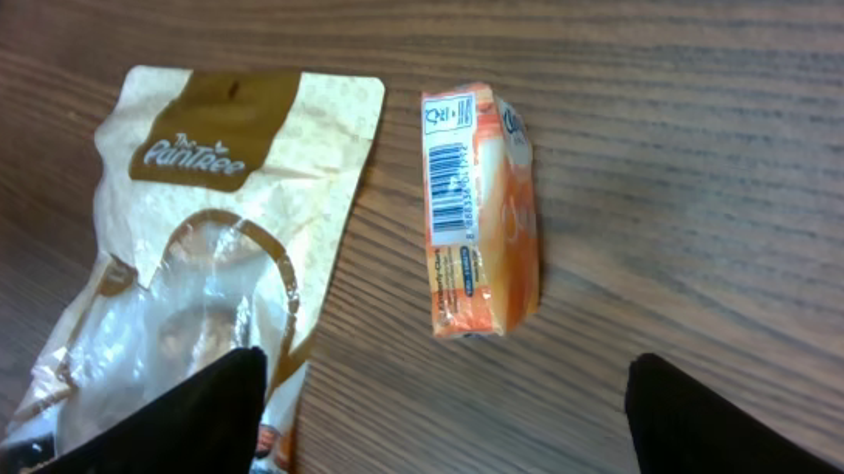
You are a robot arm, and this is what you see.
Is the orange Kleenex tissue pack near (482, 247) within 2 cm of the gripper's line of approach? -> Yep
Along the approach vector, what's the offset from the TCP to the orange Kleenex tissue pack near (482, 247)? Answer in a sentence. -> I'd say 5.3 cm.
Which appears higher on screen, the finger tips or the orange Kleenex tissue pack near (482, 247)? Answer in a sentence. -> The orange Kleenex tissue pack near (482, 247) is higher in the image.
